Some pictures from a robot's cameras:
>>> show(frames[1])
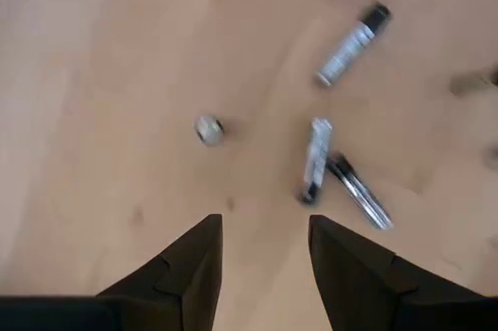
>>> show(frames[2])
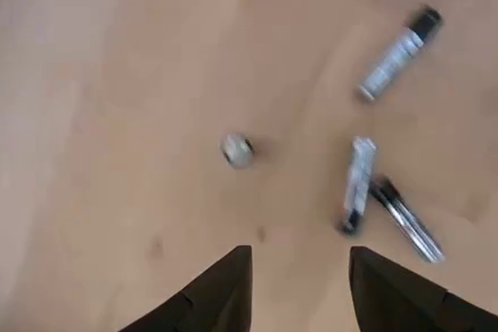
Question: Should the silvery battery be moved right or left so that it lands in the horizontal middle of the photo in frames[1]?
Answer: left

